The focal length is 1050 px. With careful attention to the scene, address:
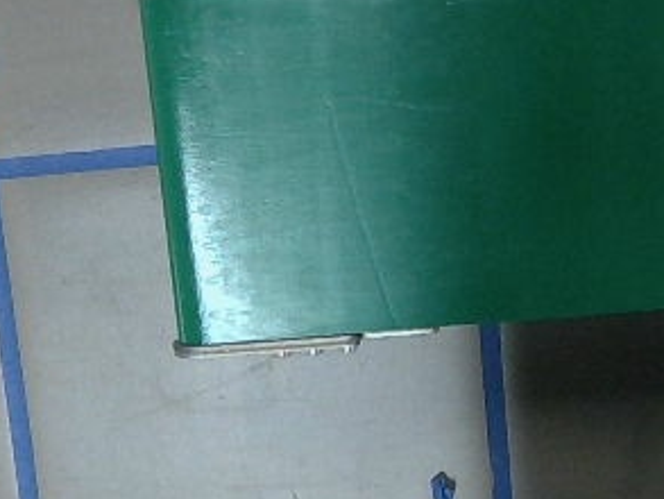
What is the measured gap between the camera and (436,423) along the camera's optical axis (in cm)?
52.7

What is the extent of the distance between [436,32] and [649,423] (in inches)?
9.05

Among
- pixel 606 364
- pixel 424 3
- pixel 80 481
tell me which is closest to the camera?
pixel 424 3

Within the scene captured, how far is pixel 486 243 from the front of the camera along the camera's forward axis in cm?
43.8

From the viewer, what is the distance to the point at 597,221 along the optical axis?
432 mm

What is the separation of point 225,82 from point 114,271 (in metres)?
0.137

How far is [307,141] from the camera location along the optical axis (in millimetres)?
438

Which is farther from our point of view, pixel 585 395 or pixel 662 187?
pixel 585 395

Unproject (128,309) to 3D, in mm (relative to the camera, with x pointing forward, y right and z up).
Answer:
(532, -101, -30)

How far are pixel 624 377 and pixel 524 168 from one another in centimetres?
14.4

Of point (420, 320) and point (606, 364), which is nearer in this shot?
point (420, 320)

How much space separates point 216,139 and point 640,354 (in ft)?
0.770

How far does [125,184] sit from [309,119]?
127 mm

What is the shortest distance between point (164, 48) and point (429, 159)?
11.8cm

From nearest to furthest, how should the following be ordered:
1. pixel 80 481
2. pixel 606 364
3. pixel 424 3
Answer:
pixel 424 3 → pixel 606 364 → pixel 80 481

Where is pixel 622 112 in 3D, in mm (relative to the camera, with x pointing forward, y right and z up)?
(424, 120, 57)

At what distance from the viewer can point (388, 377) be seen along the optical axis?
526mm

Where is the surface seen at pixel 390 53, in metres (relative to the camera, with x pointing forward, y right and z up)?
(0.429, 0.024, 0.081)

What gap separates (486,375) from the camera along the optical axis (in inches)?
20.50

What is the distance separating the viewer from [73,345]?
1.763 ft

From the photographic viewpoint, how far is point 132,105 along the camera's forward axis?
516 mm

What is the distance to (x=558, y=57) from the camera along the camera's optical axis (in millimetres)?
423

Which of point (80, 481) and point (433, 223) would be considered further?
point (80, 481)
